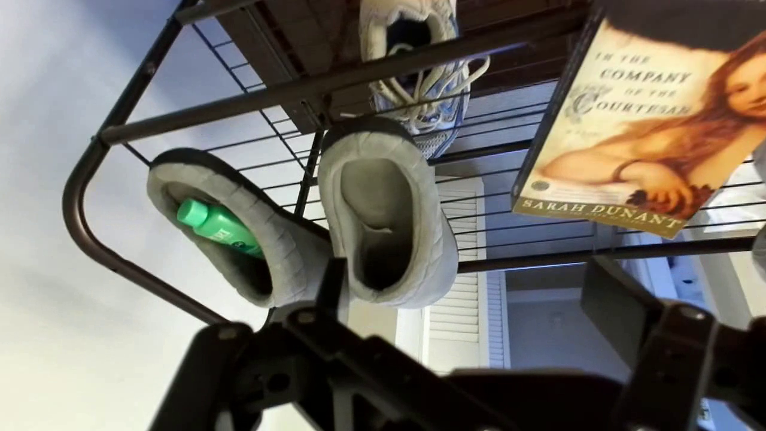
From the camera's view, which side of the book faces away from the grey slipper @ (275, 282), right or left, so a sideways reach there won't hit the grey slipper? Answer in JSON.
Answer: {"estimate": "right"}
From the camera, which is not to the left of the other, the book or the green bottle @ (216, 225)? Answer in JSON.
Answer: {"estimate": "the book"}
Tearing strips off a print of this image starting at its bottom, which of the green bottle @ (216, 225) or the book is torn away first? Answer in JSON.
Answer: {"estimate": "the green bottle"}
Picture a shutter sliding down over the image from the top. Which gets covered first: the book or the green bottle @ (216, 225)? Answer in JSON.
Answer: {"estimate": "the book"}
